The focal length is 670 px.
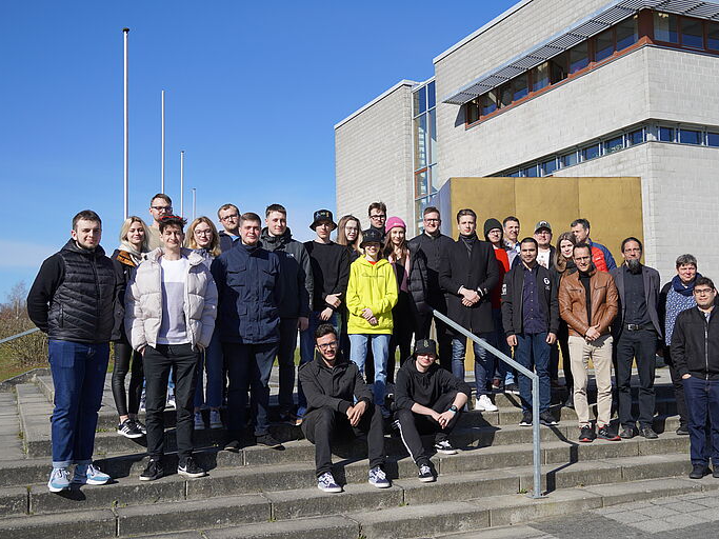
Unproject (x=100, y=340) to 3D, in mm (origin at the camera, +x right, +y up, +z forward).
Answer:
(-1886, -518, 4927)

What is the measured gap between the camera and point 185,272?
5.28 meters

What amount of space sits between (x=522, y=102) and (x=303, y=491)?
19611 millimetres

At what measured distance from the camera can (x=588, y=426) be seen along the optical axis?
6.87 meters

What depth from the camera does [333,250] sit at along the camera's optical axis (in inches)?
265

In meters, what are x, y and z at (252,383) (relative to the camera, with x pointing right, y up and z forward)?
(-0.93, -0.99, 5.86)

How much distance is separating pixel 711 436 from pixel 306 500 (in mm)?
4107

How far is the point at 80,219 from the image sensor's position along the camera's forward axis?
16.1 feet

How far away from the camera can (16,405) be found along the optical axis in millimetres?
9189

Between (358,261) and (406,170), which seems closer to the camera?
(358,261)

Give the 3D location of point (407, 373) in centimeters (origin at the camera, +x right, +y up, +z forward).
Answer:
(45, -96, 627)

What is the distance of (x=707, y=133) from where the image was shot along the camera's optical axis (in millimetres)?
18916

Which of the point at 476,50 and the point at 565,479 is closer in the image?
the point at 565,479

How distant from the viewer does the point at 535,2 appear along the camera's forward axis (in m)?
21.8

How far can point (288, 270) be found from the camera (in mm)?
6149

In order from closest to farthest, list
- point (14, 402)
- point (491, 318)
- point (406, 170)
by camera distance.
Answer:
point (491, 318)
point (14, 402)
point (406, 170)

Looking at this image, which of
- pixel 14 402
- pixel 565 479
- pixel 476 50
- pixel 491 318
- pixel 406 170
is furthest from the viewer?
pixel 406 170

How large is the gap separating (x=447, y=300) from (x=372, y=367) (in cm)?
110

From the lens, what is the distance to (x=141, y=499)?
197 inches

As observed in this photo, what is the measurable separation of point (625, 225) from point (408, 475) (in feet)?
37.9

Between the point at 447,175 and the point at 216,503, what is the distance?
22.8 meters

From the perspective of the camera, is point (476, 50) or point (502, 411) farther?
point (476, 50)

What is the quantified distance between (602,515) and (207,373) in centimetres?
350
